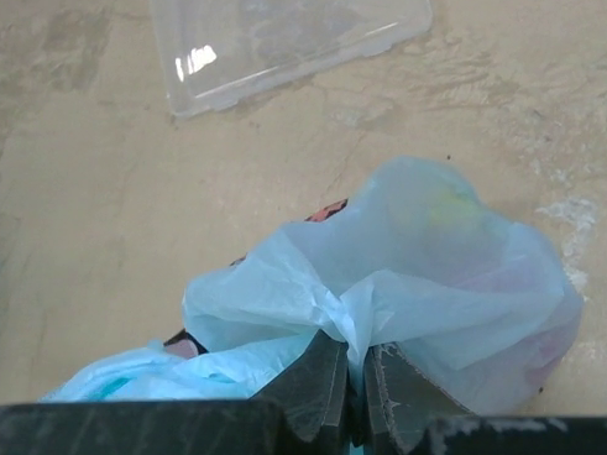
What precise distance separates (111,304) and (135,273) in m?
0.027

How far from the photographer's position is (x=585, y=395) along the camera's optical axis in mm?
264

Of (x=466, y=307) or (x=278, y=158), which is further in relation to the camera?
(x=278, y=158)

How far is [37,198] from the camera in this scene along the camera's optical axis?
0.455 metres

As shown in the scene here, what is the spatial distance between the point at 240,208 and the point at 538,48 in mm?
222

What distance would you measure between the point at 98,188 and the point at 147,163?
0.150 feet

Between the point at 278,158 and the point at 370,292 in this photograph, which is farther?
the point at 278,158

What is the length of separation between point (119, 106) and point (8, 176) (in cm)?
11.5

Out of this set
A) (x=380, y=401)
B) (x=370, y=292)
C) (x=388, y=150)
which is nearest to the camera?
(x=380, y=401)

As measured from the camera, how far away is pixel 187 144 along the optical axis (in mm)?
412

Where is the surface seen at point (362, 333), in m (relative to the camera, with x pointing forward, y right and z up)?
(0.119, 0.013, -0.024)

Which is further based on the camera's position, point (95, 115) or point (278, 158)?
point (95, 115)

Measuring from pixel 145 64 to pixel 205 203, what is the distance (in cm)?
14.2

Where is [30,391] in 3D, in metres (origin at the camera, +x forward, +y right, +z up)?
(0.404, -0.194, -0.118)

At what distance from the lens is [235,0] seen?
0.433m

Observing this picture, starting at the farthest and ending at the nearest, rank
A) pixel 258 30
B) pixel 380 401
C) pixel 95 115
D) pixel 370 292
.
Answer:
pixel 95 115 > pixel 258 30 > pixel 370 292 > pixel 380 401

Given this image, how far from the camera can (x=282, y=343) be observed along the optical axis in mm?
147

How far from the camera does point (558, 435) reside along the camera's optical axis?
1.20 inches

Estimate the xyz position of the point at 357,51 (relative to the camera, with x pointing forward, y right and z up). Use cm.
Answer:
(37.7, 3.9, 12.4)

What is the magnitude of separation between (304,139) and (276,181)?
0.115ft

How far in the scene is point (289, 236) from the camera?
6.13 inches

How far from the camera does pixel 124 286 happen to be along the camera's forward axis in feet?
1.307

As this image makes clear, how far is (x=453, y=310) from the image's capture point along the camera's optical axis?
0.144 metres
